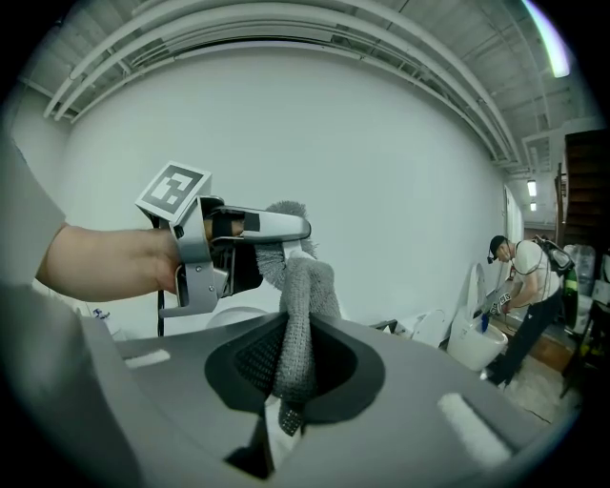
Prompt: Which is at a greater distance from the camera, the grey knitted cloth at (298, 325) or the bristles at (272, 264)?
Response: the bristles

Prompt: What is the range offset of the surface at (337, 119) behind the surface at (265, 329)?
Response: around 57.9cm

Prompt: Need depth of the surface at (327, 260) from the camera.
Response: around 67.3cm

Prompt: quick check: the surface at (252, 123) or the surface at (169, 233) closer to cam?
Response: the surface at (169, 233)

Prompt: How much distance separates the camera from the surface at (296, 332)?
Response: around 8.7cm

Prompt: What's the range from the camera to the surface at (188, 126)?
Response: around 52.9cm

